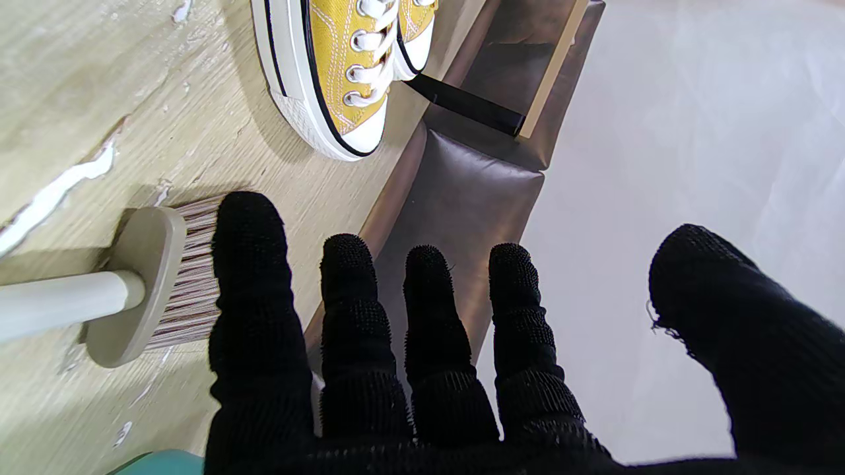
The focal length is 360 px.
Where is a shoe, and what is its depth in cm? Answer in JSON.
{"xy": [324, 38], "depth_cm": 18.6}
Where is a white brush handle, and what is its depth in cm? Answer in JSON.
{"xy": [57, 302], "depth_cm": 12.7}
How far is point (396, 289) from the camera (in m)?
0.504
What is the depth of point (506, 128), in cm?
43.2
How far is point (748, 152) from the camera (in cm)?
59.3
